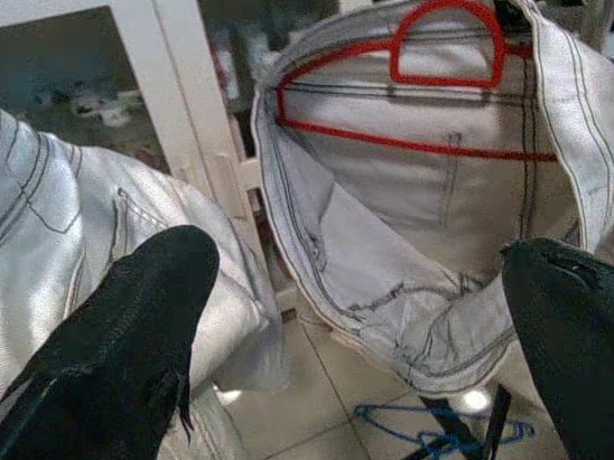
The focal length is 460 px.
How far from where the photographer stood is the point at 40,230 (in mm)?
207

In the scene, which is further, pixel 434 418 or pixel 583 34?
pixel 434 418

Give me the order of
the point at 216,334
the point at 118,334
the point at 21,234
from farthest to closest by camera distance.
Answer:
1. the point at 216,334
2. the point at 21,234
3. the point at 118,334

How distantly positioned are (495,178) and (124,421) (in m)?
0.362

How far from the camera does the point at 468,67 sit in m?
0.319

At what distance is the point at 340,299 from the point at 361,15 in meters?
0.250

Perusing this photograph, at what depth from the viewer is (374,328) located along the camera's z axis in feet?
1.330

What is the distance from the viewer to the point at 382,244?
49.8cm

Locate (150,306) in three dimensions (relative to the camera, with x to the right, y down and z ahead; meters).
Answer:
(-0.024, 0.012, 0.071)

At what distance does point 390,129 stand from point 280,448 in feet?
2.449

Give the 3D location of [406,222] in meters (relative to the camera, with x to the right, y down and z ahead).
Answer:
(0.104, -0.008, 0.475)

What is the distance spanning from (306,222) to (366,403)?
2.119ft

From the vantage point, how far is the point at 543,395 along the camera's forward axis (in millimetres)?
83

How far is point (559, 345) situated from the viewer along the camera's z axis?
7.7 centimetres

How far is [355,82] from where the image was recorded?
1.194ft

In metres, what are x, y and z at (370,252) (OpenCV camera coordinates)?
(0.069, 0.025, 0.497)

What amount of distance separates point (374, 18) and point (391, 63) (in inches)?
1.36

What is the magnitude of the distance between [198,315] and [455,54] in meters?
0.295

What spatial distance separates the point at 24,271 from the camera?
7.62 inches

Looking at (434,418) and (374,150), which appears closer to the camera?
(374,150)

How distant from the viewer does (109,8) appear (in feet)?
2.124

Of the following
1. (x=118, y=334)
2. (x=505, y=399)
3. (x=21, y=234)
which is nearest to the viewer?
(x=118, y=334)
